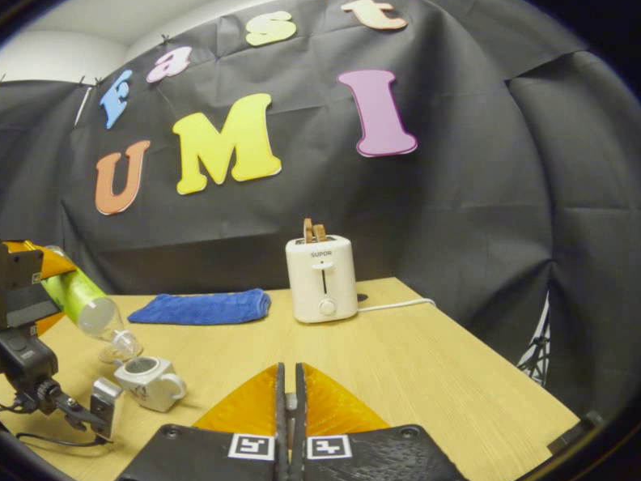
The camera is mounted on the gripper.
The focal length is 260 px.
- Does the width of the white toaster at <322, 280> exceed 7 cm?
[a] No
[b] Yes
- b
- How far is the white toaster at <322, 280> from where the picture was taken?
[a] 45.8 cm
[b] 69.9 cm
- a
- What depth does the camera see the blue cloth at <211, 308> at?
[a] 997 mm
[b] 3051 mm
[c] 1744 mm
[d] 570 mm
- d
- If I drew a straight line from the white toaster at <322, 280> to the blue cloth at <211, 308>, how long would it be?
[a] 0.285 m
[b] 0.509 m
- a
